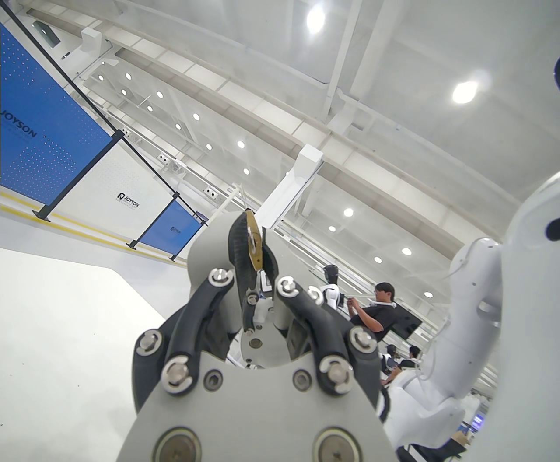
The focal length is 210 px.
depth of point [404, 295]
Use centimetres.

729.9 centimetres

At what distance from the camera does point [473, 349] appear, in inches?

13.0 inches

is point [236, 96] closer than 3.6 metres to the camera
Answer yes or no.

No

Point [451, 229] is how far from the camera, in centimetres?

470.2 centimetres

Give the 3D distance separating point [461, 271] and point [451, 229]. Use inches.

231.9 inches

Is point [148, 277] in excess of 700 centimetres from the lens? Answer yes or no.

No

